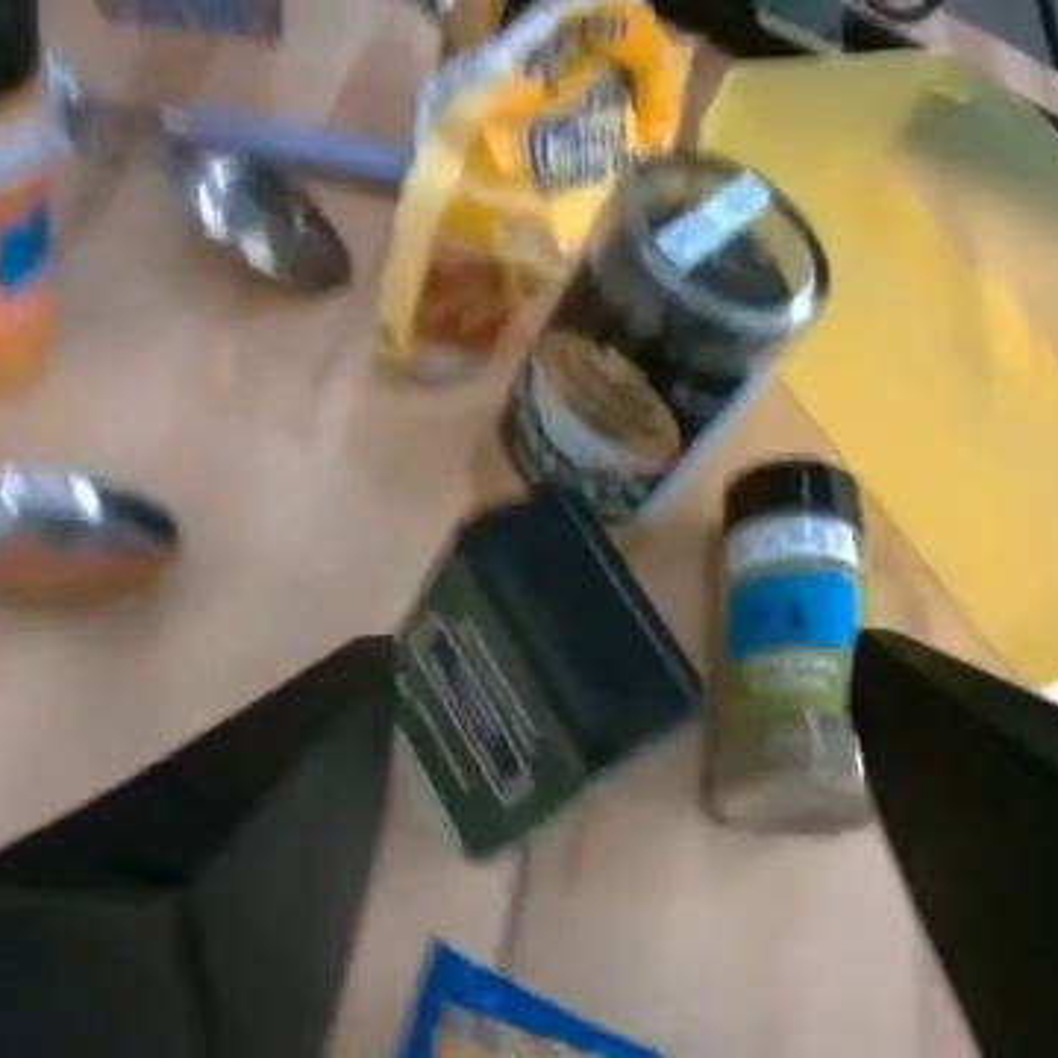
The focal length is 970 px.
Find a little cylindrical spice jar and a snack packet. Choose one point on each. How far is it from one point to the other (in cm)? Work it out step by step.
Little cylindrical spice jar: pixel (783, 745), depth ≈ 24.6 cm
Snack packet: pixel (553, 104), depth ≈ 26.7 cm
Gap in the image plane ≈ 18.3 cm
Depth gap = 26.7 - 24.6 = 2.1 cm
Straight-line distance = sqrt(gap in the image plane^2 + depth gap^2) = sqrt(18.3^2 + 2.1^2) = 18.4 cm
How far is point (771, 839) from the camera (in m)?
0.272
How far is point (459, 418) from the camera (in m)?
0.308
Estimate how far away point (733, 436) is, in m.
0.349
